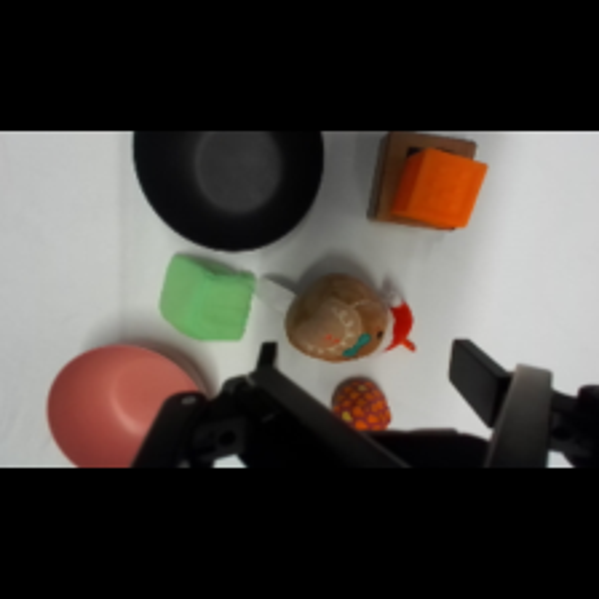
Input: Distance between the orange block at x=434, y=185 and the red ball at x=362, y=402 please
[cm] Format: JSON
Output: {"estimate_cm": 23.8}
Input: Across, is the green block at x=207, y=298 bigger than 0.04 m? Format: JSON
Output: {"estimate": true}
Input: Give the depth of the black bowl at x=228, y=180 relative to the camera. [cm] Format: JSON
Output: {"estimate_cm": 35.8}
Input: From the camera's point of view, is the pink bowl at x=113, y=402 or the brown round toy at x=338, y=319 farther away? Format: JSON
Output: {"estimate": "pink bowl"}
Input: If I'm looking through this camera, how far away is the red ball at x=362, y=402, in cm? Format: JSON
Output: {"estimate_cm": 37.0}
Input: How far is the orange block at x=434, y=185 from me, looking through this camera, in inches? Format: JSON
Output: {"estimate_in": 11.1}
